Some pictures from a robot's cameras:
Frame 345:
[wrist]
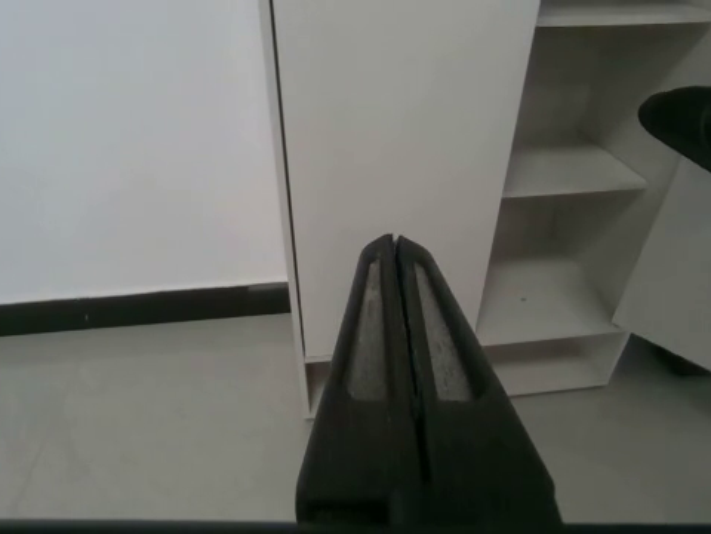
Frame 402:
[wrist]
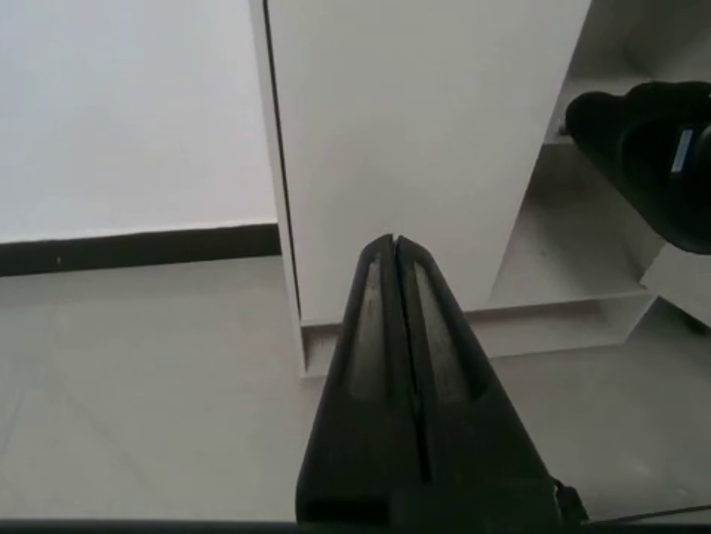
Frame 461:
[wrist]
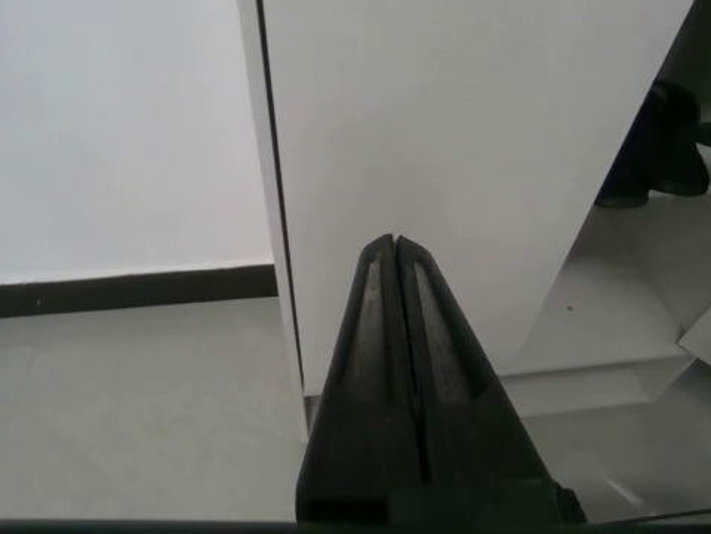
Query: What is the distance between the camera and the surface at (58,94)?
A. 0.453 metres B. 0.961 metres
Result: A
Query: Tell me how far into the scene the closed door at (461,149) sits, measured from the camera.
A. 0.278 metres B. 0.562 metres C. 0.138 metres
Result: A
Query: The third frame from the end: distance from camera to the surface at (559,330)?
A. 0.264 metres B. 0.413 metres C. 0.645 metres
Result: C
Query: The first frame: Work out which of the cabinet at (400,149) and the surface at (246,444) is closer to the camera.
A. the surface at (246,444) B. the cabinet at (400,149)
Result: B
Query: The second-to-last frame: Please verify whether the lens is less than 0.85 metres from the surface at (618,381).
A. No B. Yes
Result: B
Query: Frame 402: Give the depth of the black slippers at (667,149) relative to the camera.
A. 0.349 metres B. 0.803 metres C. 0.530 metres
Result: A
